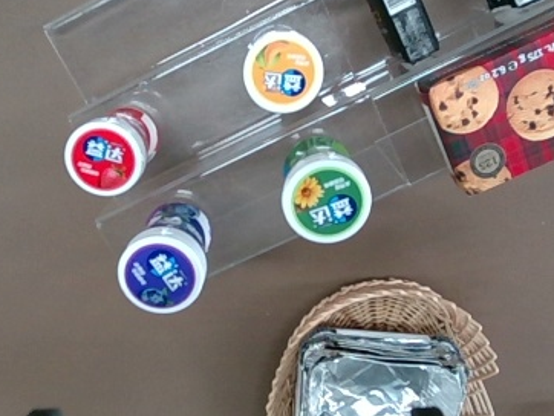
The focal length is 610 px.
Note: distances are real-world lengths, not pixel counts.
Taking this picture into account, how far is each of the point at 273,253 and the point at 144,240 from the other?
0.229 meters

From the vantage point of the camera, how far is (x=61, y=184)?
58.2 cm

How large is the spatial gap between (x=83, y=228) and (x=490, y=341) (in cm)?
43.2

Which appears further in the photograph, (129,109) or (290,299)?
(290,299)

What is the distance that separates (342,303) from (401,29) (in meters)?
0.281

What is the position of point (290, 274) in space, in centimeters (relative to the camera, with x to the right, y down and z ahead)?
(1.3, 6.7, 61.3)

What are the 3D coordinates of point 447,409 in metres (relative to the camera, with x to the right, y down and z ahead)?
(0.166, 0.196, 0.591)

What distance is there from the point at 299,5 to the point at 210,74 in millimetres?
100

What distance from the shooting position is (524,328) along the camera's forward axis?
633 millimetres

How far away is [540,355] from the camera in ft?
2.107

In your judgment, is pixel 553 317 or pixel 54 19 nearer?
pixel 54 19

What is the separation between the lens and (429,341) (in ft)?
1.914

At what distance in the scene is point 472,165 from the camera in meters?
0.428

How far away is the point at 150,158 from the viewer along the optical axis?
1.530 ft

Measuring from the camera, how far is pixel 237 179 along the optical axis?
54.4 cm

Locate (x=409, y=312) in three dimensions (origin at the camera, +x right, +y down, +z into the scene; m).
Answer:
(0.134, 0.106, 0.614)

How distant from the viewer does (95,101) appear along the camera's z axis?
21.59 inches

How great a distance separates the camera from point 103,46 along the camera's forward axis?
54.0cm

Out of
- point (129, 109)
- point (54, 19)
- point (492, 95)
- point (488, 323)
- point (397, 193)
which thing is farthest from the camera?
point (488, 323)

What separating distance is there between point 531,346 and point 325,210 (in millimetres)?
372

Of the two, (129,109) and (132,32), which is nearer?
(129,109)

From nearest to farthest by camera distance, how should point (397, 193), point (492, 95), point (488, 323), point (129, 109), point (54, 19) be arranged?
point (492, 95) < point (129, 109) < point (54, 19) < point (397, 193) < point (488, 323)

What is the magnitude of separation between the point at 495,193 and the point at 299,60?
0.978 ft
